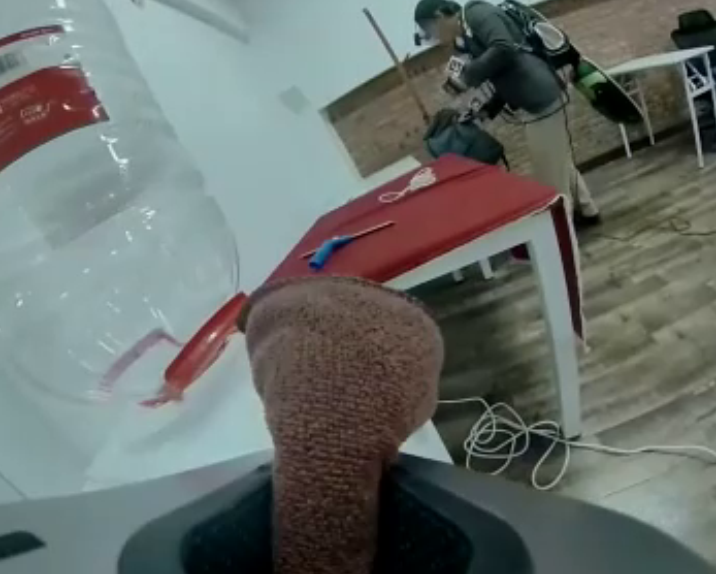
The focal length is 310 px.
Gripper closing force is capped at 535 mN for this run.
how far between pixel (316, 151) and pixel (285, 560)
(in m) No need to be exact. approximately 2.42 metres
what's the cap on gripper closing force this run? The closing force is capped at 535 mN.
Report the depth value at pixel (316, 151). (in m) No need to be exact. approximately 2.21 metres
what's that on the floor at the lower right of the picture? It's a loosely coiled white cable.
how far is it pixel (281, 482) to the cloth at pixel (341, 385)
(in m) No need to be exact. approximately 0.03 metres
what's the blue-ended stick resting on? The red-topped table
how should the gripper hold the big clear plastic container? Gently, so it doesn't crush
